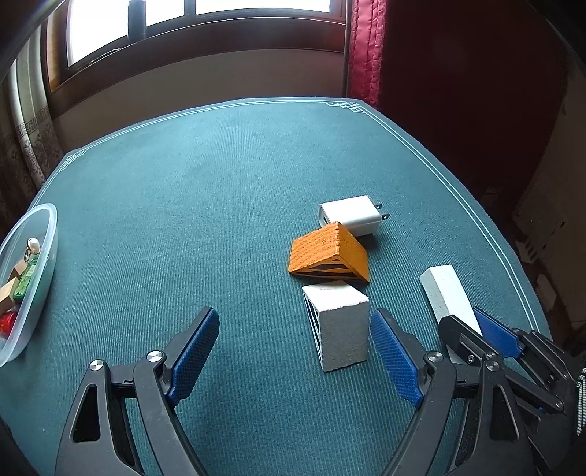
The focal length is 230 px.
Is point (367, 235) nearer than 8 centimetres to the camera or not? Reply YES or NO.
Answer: NO
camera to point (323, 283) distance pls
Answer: 14.9 centimetres
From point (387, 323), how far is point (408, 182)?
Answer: 20.7 centimetres
